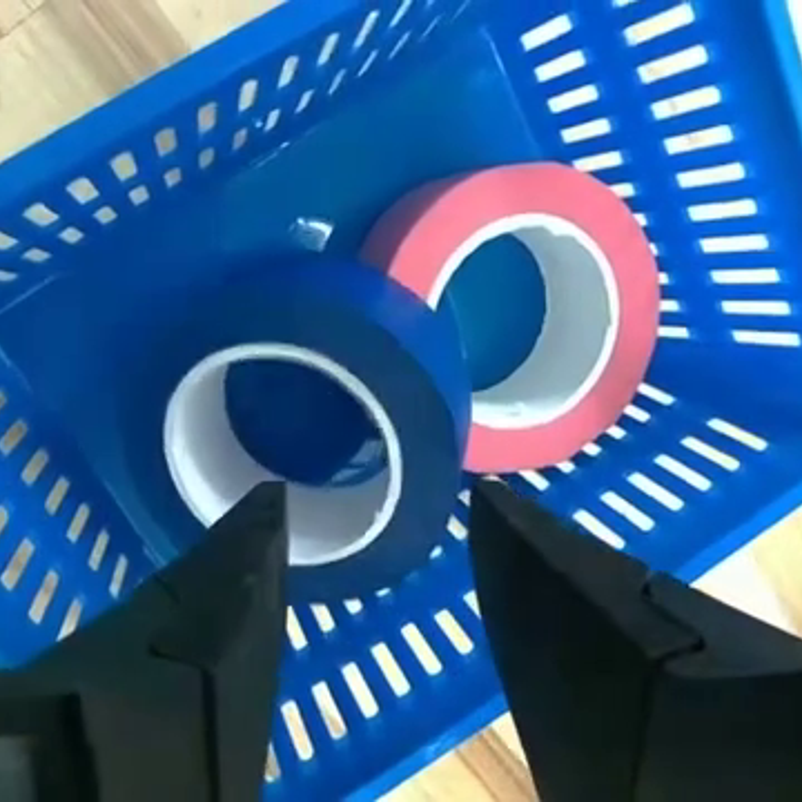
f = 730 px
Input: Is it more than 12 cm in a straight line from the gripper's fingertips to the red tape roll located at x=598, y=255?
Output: No.
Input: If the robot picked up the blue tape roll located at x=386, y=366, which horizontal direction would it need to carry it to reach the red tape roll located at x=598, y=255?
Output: right
